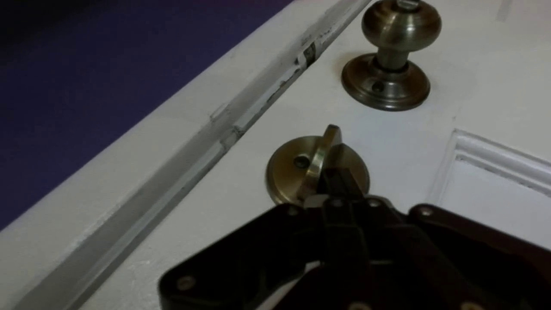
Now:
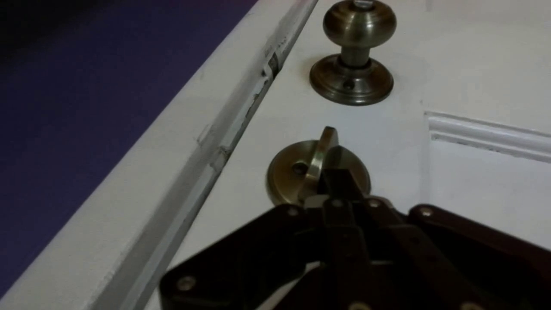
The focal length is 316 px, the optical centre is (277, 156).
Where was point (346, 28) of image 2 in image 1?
[384, 29]
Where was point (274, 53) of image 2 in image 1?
[313, 43]
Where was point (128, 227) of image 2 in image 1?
[127, 184]
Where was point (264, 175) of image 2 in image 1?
[265, 164]
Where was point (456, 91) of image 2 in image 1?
[498, 113]
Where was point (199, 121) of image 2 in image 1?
[217, 99]
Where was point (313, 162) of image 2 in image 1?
[314, 160]
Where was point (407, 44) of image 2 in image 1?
[460, 53]
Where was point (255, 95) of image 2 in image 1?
[282, 82]
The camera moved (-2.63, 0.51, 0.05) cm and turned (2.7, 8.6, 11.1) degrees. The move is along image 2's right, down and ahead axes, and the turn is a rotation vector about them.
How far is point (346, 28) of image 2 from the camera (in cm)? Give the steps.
Same point in image 1: (384, 29)
Lens distortion: small
Without the rotation = (384, 29) rotated by (-2.7, -8.6, -11.1) degrees = (309, 37)
Parallax in x = 309 − 346 = -37 px
Pixels from centre = 309 − 277 = 32 px
Depth = (focal length × move right − pixels from centre × move ahead) / parallax = (316 × (-2.63) − 32 × 0.05) / (-37) = (-831.08 − 1.6) / (-37) = -832.68 / (-37) = 22.5 cm
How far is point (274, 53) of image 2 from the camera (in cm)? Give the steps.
Same point in image 1: (313, 43)
Lens distortion: small
Without the rotation = (313, 43) rotated by (-2.7, -8.6, -11.1) degrees = (245, 59)
Parallax in x = 245 − 274 = -29 px
Pixels from centre = 245 − 277 = -32 px
Depth = (focal length × move right − pixels from centre × move ahead) / parallax = (316 × (-2.63) − (-32) × 0.05) / (-29) = (-831.08 − (-1.6)) / (-29) = -829.48 / (-29) = 28.6 cm
